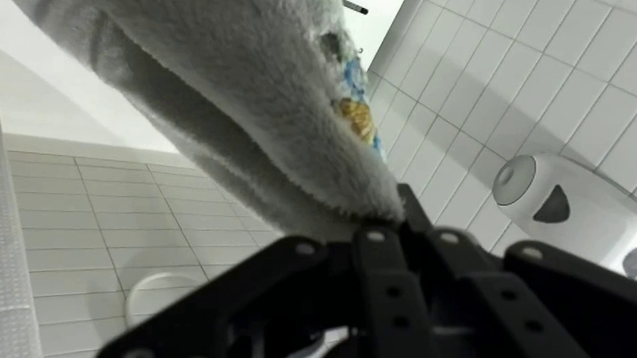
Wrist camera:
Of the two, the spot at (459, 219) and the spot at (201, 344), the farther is the spot at (459, 219).
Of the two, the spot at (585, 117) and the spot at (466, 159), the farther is the spot at (466, 159).
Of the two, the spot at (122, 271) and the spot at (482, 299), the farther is the spot at (122, 271).
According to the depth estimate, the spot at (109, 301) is 109.1 centimeters from the camera.
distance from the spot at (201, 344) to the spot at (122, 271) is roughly 120.2 centimeters
